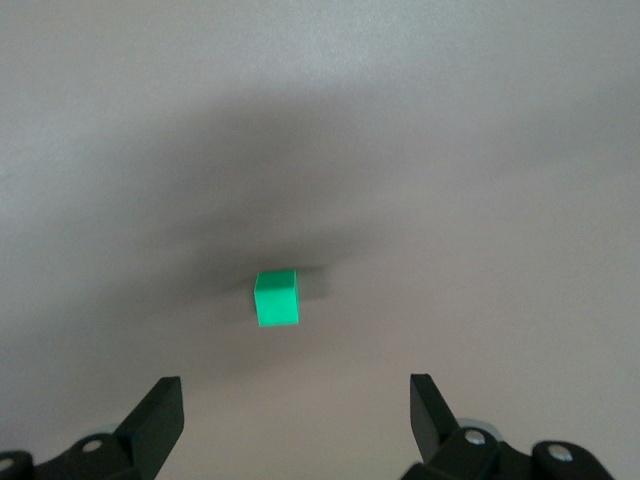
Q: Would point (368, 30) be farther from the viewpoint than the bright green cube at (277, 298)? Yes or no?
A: no
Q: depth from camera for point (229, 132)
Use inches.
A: 12.2 inches
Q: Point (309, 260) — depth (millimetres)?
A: 359 millimetres
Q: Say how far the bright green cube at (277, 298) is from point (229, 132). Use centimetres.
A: 14.3 centimetres
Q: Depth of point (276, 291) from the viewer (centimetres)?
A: 33.3 centimetres
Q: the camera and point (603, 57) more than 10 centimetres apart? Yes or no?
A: yes
